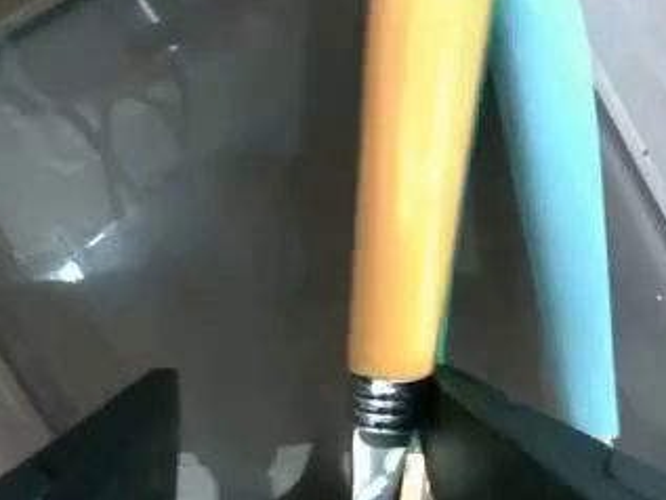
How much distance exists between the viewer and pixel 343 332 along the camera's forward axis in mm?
130

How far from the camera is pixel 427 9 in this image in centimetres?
9.0

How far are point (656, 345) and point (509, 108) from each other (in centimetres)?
5.8

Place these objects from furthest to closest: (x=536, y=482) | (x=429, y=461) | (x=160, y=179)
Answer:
(x=160, y=179), (x=429, y=461), (x=536, y=482)

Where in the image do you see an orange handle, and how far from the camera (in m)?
(421, 146), 0.093 m

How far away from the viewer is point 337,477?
130 mm

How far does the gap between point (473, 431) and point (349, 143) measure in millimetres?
61

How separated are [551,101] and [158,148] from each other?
66mm

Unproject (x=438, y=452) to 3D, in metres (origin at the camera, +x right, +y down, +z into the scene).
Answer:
(0.015, 0.029, 0.099)

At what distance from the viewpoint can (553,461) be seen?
0.075 meters

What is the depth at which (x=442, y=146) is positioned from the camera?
0.309 feet

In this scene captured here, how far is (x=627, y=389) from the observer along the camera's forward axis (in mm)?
137

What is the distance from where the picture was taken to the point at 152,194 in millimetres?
123

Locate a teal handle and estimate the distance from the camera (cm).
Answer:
(557,188), 11.6 cm

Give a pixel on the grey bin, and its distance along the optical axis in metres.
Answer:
(64, 188), 0.120 metres

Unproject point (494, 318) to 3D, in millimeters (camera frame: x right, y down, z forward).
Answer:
(30, 13, 131)

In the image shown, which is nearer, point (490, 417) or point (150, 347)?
point (490, 417)

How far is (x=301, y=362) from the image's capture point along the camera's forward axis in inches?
5.05

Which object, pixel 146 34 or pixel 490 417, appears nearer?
pixel 490 417

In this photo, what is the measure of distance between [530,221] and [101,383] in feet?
0.266
